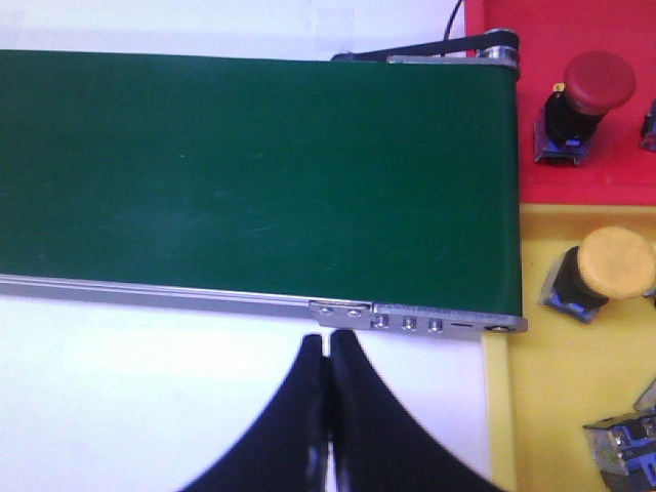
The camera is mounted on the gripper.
> Distance from the spot at pixel (x=406, y=335) to the spot at pixel (x=326, y=67)?
[A] 0.516 m
[B] 0.302 m
[C] 0.177 m
[C] 0.177 m
> Is the spot at pixel (x=260, y=286) less than 0.47 m out from the lens?
[A] Yes
[B] No
[A] Yes
> Quick one: depth of the spot at pixel (x=525, y=398)?
[A] 0.096 m
[B] 0.172 m
[C] 0.554 m
[D] 0.309 m
[D] 0.309 m
> Which is farther from the spot the photo was taken from, the spot at pixel (x=406, y=335) or the spot at pixel (x=78, y=275)?
[A] the spot at pixel (x=406, y=335)
[B] the spot at pixel (x=78, y=275)
[A] the spot at pixel (x=406, y=335)
